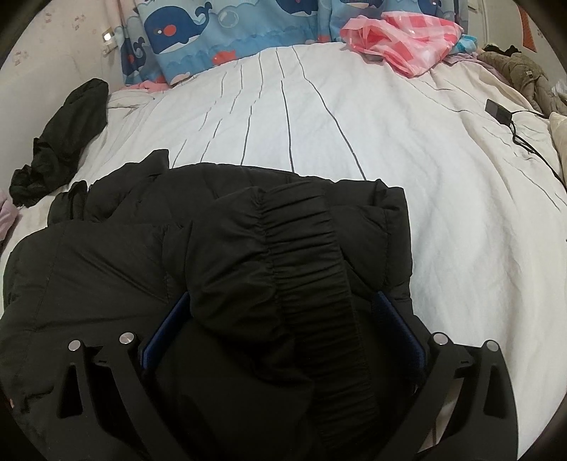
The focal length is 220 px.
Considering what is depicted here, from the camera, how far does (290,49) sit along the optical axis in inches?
20.41

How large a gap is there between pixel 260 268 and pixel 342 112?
0.248 m

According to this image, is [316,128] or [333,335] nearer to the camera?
[333,335]

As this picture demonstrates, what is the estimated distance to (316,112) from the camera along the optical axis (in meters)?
0.258

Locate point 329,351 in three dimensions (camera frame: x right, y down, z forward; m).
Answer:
(0.018, 0.045, 0.073)

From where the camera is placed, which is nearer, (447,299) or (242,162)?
(447,299)

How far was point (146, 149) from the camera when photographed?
1.252 ft

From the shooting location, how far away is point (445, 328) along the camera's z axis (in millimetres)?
80

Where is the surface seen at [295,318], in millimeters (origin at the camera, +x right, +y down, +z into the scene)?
(5, 32, 77)

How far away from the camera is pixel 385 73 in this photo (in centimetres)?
34.5

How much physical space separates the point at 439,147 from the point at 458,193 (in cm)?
6.9

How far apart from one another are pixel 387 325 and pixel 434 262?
5.3cm

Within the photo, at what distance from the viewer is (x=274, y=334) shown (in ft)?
0.247

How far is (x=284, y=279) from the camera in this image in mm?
79

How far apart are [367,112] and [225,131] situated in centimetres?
20.7

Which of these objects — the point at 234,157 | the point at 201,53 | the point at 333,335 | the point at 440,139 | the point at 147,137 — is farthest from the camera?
the point at 201,53

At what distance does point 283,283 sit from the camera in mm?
79
